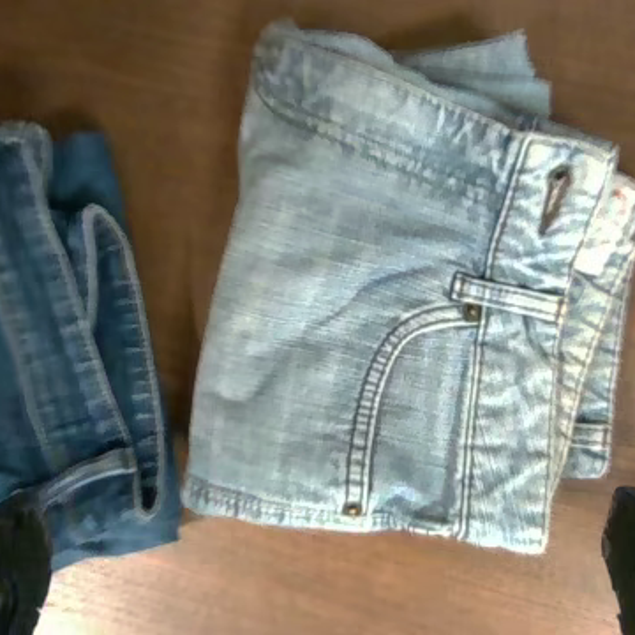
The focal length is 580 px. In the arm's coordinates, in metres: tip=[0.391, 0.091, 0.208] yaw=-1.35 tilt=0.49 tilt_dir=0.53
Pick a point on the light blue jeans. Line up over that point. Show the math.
Light blue jeans: at (406, 378)
Where the gripper would land: (390, 392)
Error right in the picture ≈ 0.009 m
Error up in the picture ≈ 0.006 m
Picture right, in the arm's axes = (cos(yaw), sin(yaw)) = (cos(-1.35), sin(-1.35)) = (0.219, -0.976)
Picture up, in the arm's axes = (-sin(yaw), cos(yaw)) = (0.976, 0.219)
Move = error right × picture right + error up × picture up = 0.009 × (0.219, -0.976) + 0.006 × (0.976, 0.219) = (0.008, -0.007) m
Goal = tip + move = (0.391, 0.091) + (0.008, -0.007) = (0.399, 0.084) m
Distance to move = √(0.008² + (-0.007)²) = 0.011 m
Lined up before the move (within 0.02 m)? 0.011 < 0.02, so yes
